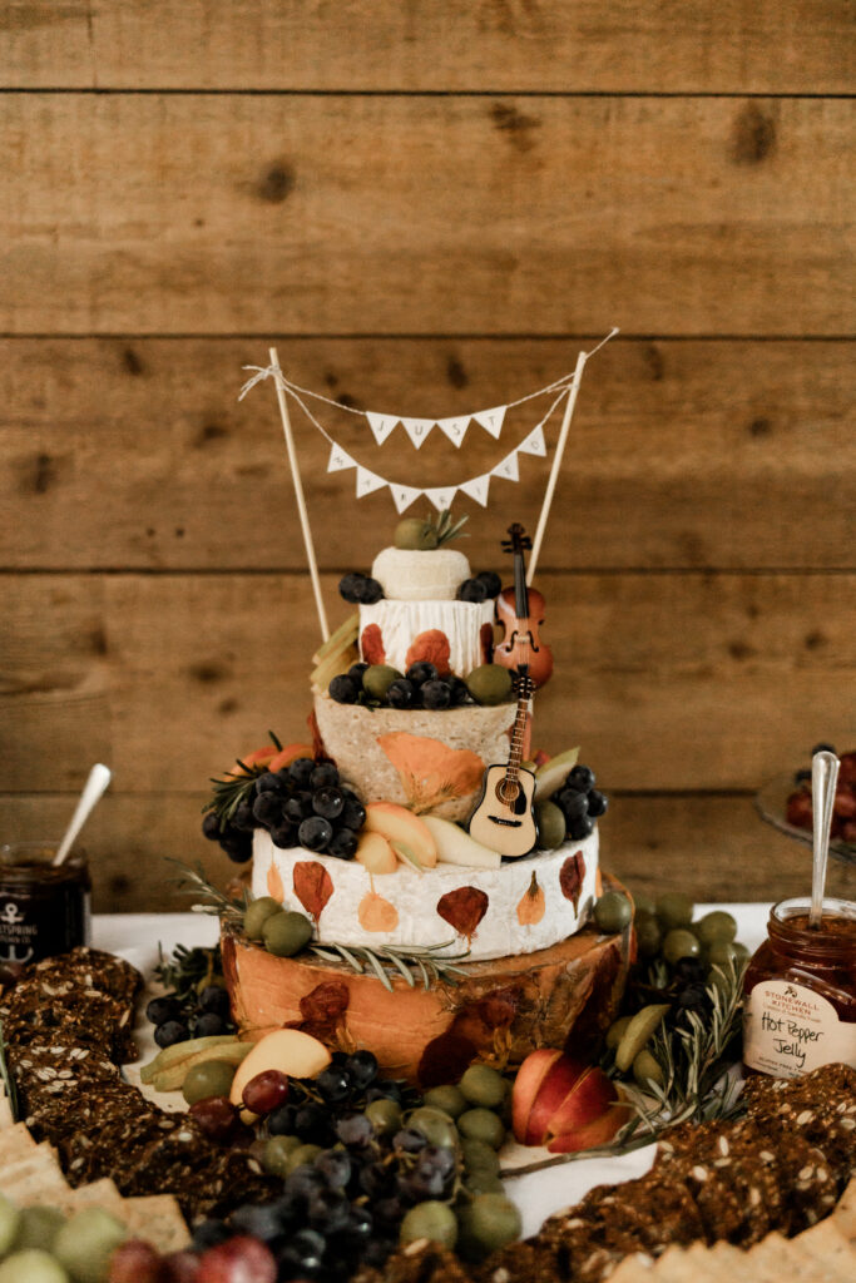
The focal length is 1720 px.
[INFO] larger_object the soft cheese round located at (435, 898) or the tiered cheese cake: The tiered cheese cake
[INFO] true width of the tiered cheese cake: 8.6 inches
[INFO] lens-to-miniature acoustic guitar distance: 37.7 inches
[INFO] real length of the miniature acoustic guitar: 4.2 inches
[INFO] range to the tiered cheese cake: 37.8 inches
